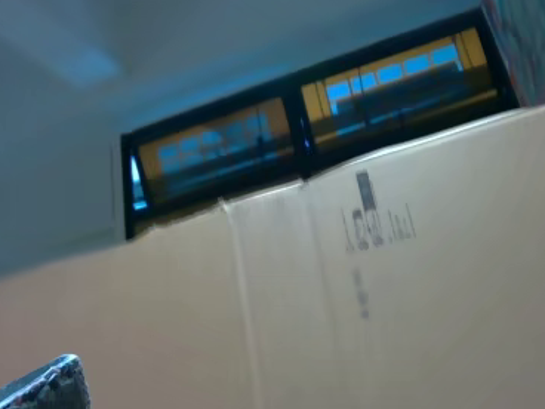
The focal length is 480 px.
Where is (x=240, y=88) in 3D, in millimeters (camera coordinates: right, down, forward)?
(-179, -685, 2862)

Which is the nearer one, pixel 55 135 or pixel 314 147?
pixel 314 147

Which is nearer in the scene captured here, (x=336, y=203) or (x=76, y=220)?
(x=336, y=203)

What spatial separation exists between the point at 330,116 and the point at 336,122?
5.1 cm

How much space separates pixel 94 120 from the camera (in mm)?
2973

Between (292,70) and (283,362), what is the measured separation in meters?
2.27

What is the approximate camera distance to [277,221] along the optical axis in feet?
2.63

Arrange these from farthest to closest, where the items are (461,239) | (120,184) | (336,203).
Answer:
(120,184) > (336,203) > (461,239)

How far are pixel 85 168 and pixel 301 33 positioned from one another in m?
1.58

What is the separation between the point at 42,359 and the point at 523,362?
831 millimetres

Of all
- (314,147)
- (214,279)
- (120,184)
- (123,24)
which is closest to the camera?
(214,279)

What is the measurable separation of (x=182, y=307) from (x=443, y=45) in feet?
7.29

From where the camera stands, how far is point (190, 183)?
2885 millimetres

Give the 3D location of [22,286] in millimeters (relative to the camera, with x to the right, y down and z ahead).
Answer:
(-496, 165, 1006)

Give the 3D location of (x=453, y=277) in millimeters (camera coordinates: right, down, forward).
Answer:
(258, 104, 660)

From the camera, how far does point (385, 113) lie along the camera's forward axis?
2.53 metres

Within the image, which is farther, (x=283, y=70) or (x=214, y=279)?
(x=283, y=70)

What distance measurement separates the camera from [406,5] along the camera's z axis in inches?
95.22

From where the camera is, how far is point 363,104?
102.04 inches

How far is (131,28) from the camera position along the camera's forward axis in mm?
2423

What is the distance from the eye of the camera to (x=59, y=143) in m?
3.10

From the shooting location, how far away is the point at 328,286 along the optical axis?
0.74 meters

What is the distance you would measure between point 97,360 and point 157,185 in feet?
7.08
